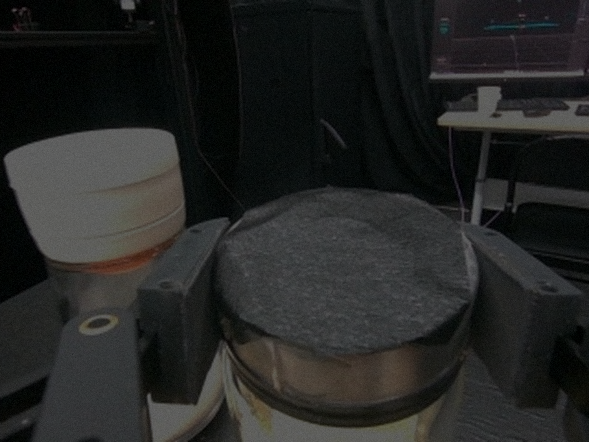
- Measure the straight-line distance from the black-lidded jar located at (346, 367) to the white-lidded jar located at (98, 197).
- 4 inches
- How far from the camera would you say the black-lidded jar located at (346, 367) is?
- 2 inches
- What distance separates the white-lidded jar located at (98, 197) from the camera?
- 5 inches
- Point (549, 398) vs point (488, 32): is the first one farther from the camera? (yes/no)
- No
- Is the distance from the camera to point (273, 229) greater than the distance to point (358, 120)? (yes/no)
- No
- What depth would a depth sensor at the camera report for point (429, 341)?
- 2 inches
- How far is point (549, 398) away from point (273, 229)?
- 2 inches
